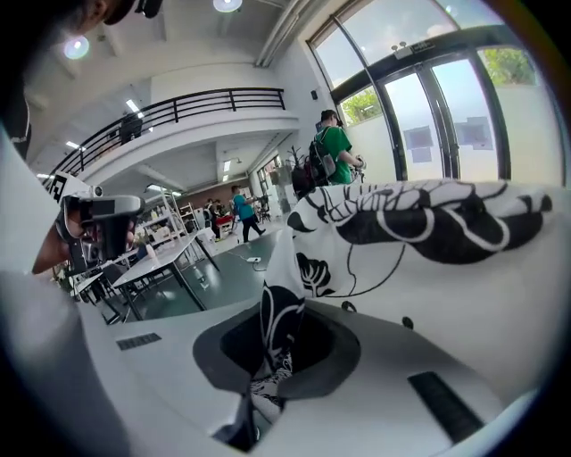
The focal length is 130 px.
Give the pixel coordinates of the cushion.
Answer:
(427, 223)

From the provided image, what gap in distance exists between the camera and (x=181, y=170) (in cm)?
373.0

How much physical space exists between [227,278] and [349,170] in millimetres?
2066

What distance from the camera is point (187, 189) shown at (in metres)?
5.36

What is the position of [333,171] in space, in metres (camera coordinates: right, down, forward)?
(0.500, -0.613, 1.268)

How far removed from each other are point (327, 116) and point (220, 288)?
244.9 cm

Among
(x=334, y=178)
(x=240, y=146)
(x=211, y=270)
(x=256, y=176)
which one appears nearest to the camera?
(x=334, y=178)

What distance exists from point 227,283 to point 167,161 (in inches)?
144.22

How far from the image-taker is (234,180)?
5.68m

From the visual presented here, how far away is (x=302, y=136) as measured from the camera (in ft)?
9.50

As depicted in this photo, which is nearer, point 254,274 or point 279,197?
point 254,274

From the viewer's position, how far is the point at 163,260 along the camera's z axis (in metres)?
0.79

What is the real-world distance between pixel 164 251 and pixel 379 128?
3.43m

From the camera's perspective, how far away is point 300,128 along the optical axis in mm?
2834

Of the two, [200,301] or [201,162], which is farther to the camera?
[201,162]

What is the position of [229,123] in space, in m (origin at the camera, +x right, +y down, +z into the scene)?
(-1.108, -2.195, 2.194)

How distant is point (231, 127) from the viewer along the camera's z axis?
223.5 cm

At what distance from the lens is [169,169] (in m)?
3.18
